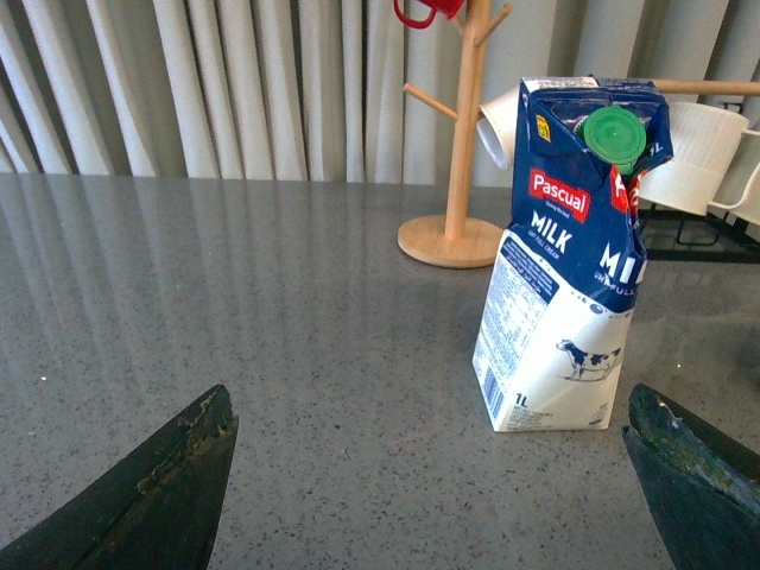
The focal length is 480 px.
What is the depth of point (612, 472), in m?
0.27
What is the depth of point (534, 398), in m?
0.28
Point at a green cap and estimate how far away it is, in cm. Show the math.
Position in the image: (613, 133)
Edges: (590, 114), (641, 154)
Size in pixels = √((641 - 590)² + (154 - 114)²) = 65 px
True size ≈ 3.0 cm
Depth = focal length · true size / size in pixels = 480 · 3.0 / 65 = 22.2 cm
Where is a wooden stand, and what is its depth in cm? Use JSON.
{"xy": [453, 240], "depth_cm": 53.2}
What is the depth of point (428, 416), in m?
0.31
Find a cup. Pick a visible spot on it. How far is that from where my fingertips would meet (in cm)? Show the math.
Where the fingertips would meet: pixel (421, 392), depth ≈ 10.2 cm
Cup: pixel (705, 133), depth ≈ 44.8 cm
Ahead = object depth - fingertip depth = 44.8 - 10.2 = 34.6 cm
Right of the fingertips ≈ 30.2 cm
Down from the fingertips ≈ -17.3 cm
Total distance = √(ahead² + right² + down²) = √(34.6² + 30.2² + (-17.3)²) = 49.1 cm
